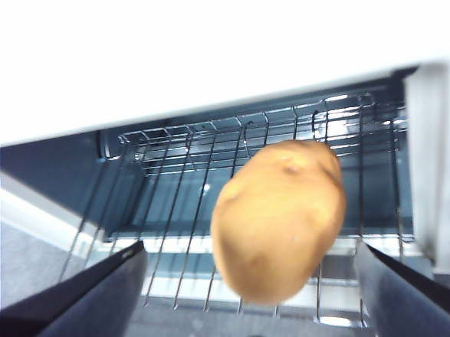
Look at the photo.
Tell me the sideways distance I'd have to cover to line up with the potato at (277, 218). Answer: Right by 0.012 m.
how far do I still have to push forward to be even with the potato at (277, 218) Answer: Approximately 0.020 m.
